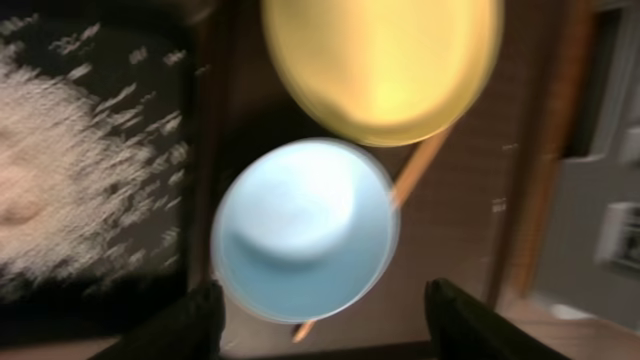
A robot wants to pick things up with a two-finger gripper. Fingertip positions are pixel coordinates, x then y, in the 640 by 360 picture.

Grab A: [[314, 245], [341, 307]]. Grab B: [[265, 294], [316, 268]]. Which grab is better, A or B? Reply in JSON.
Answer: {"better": "A", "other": "too_narrow"}

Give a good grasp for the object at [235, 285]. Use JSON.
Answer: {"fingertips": [[239, 323], [267, 237]]}

